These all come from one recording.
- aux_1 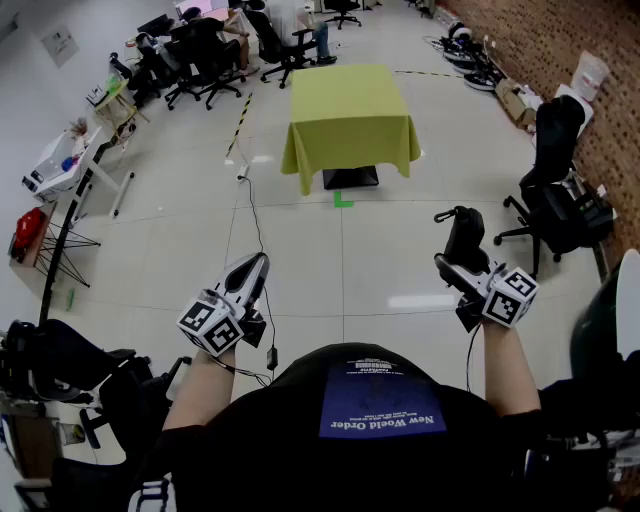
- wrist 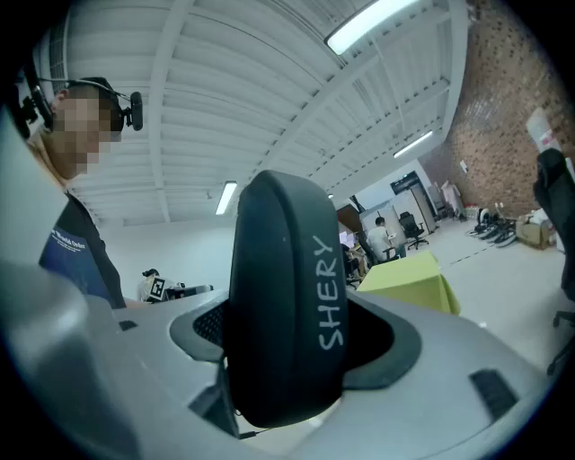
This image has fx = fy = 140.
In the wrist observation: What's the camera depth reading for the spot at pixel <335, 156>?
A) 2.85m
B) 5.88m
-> A
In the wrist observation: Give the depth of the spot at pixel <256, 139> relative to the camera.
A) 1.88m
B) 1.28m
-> A
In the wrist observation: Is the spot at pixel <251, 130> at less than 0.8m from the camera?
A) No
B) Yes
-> A
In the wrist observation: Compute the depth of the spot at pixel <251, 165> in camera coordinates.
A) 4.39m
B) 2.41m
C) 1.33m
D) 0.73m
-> B
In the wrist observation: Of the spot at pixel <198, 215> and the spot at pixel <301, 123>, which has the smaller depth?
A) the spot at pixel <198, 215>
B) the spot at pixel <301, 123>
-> B
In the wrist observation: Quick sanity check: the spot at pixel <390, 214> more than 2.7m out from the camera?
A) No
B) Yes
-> B
